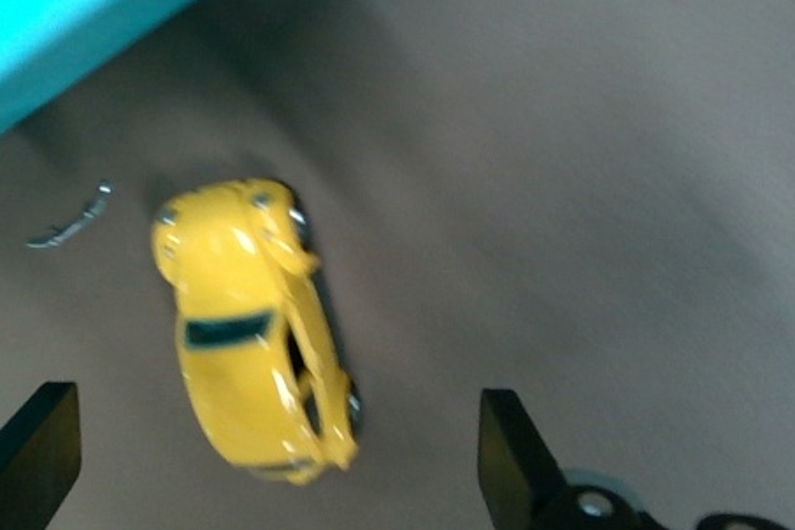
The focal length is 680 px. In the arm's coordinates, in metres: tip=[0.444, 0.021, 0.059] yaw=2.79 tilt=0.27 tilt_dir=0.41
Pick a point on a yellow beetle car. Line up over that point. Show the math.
Yellow beetle car: pixel (276, 402)
Spot straight below the gripper: (328, 307)
Error right in the picture ≈ -0.012 m
Error up in the picture ≈ -0.022 m
Picture right, in the arm's axes = (cos(yaw), sin(yaw)) = (cos(2.79), sin(2.79)) = (-0.939, 0.344)
Picture up, in the arm's axes = (-sin(yaw), cos(yaw)) = (-0.344, -0.939)
Move = error right × picture right + error up × picture up = -0.012 × (-0.939, 0.344) + (-0.022) × (-0.344, -0.939) = (0.019, 0.017) m
Target = tip + move = (0.444, 0.021) + (0.019, 0.017) = (0.463, 0.038) m
Length of the move = √(0.019² + 0.017²) = 0.025 m
Already lined up (within 0.02 m)? 0.025 ≥ 0.02, so no
